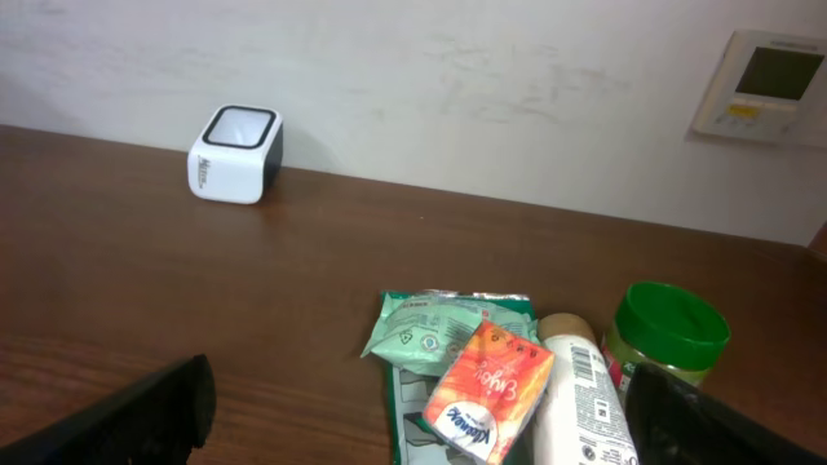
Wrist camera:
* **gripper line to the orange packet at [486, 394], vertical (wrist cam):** 5 inches down.
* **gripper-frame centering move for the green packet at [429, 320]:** 1 inch right, then 5 inches down.
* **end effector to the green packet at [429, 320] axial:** 7 inches.
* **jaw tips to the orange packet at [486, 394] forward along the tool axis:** 4 inches.
